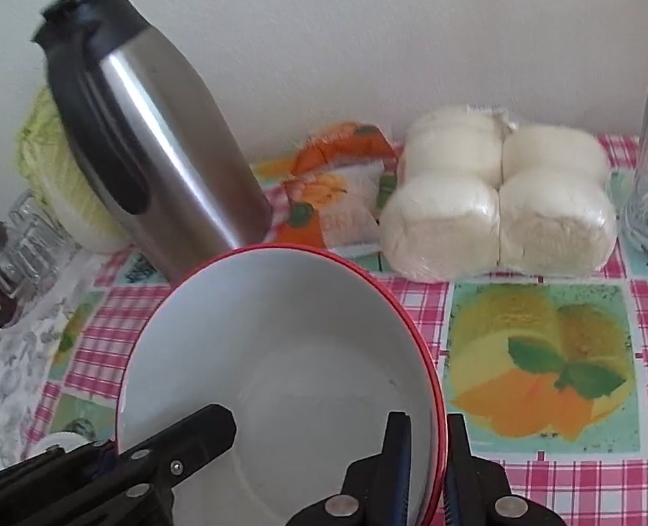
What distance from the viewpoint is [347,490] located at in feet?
0.27

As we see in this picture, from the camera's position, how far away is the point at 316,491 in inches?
5.71

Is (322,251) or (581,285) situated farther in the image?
(581,285)

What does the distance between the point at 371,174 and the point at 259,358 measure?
0.680 feet

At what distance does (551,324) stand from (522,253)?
0.05 metres

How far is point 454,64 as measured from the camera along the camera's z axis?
1.192 ft

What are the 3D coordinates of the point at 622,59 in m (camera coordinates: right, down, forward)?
(0.264, -0.208, 0.290)

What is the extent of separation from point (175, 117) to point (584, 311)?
311 mm

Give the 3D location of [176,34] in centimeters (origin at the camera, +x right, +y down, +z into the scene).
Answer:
(-18.0, -25.9, 40.9)

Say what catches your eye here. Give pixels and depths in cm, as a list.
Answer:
- steel jug [152,141]: 27.9 cm
- orange packet [337,182]: 32.4 cm

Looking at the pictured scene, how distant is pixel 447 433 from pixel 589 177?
0.635 ft

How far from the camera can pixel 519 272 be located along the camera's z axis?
257mm

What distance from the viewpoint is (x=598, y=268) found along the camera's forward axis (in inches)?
8.71

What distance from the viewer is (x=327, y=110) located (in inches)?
17.51

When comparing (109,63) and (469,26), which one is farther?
(469,26)

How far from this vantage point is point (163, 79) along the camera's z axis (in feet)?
0.90

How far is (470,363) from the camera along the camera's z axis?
0.23m

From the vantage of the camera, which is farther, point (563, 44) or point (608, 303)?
point (563, 44)
